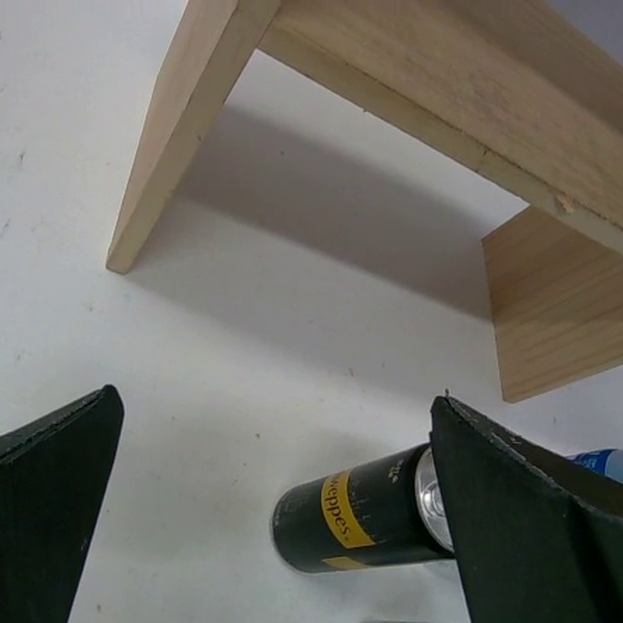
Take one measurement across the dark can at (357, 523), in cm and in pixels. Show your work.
Actual size ≈ 5.2 cm
Edges: (346, 470), (368, 568)
Size in the image = √((368 − 346)² + (568 − 470)²) = 100 px
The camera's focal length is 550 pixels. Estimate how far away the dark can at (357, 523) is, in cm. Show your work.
Depth = focal length × actual size ÷ size in the image = 550 × 5.2 ÷ 100 = 28.6 cm
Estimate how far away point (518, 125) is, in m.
0.288
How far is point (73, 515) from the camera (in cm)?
11.9
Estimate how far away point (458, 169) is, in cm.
65.1
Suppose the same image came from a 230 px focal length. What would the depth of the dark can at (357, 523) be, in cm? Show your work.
Depth = focal length × actual size ÷ size in the image = 230 × 5.2 ÷ 100 = 12.0 cm
